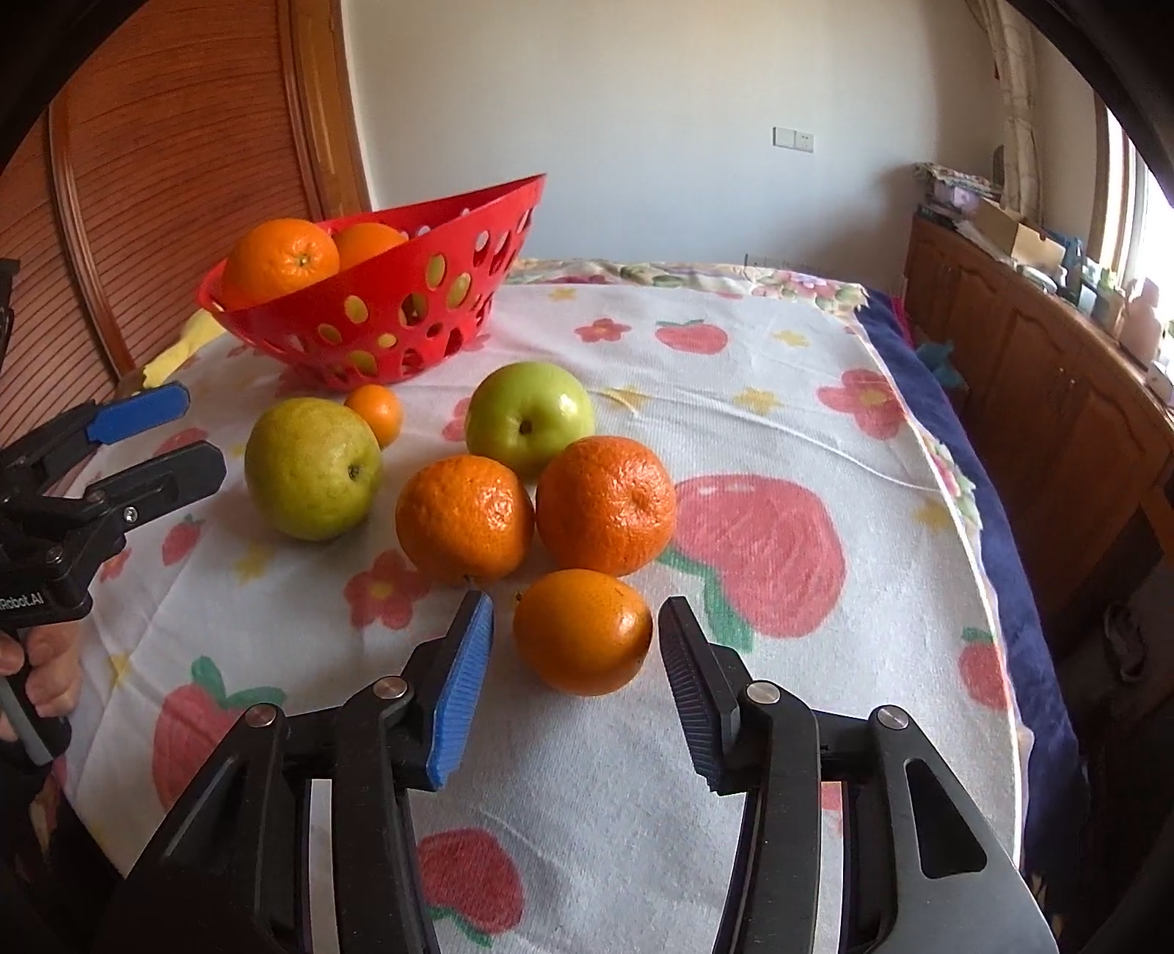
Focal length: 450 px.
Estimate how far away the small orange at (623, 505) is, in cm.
13.8
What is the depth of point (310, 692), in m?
0.124
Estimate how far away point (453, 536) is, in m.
0.126
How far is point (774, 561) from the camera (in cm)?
15.1
